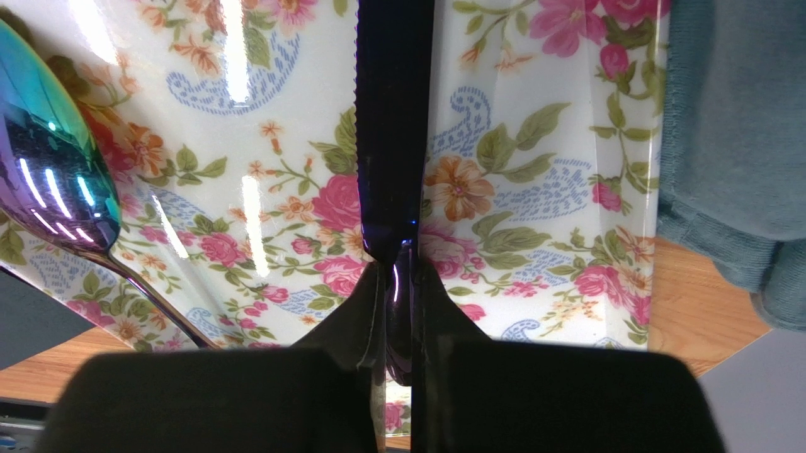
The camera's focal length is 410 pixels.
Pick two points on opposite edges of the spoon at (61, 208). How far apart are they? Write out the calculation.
Physical size ≈ 3.0 cm
Endpoints: (26, 229), (111, 180)
Apparent size = √((111 − 26)² + (229 − 180)²) = 98 px
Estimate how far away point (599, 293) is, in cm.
15.7
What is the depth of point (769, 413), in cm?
20.8
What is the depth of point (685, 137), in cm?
8.8
